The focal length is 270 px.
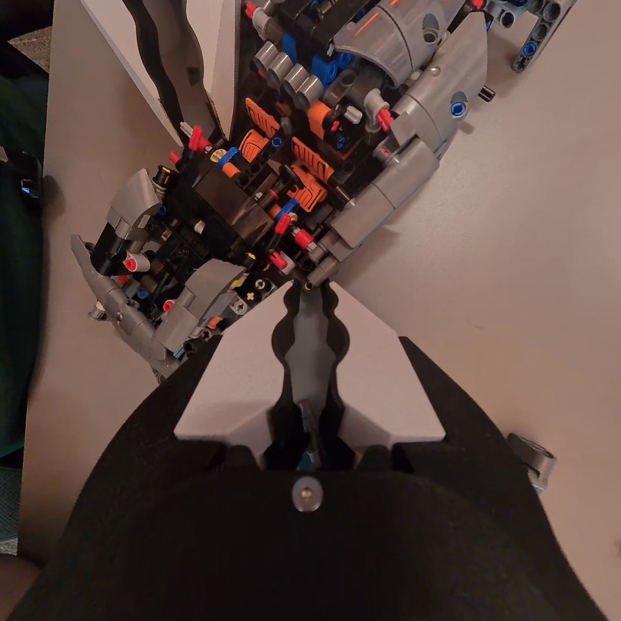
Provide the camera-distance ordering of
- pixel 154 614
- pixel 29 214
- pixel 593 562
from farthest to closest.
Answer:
pixel 29 214 → pixel 593 562 → pixel 154 614

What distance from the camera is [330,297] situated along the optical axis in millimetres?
120

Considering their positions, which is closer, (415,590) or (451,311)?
(415,590)

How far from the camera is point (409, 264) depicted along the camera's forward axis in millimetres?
149

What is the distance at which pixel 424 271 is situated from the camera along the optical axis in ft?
0.48

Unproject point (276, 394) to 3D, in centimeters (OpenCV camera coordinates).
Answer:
(-0.9, 2.3, 7.3)

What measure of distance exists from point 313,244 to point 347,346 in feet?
0.19

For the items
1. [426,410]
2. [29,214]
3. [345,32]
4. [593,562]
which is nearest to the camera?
[426,410]

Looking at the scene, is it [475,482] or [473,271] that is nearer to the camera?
[475,482]

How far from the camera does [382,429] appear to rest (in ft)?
0.21

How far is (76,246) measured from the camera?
5.74 inches

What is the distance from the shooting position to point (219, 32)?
0.386ft

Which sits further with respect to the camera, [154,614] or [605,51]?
[605,51]

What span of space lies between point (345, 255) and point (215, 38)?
113mm

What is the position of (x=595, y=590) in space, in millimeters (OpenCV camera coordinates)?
(137, 134, 129)

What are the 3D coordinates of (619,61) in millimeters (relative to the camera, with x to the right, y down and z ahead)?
(154, -124, 132)

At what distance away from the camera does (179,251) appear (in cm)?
13.5

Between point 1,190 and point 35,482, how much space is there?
198mm

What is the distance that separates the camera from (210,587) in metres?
0.04

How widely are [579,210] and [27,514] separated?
1.287 feet

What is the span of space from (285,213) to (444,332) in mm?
104

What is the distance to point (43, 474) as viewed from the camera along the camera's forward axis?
0.19 m

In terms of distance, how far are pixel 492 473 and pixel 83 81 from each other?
0.31m
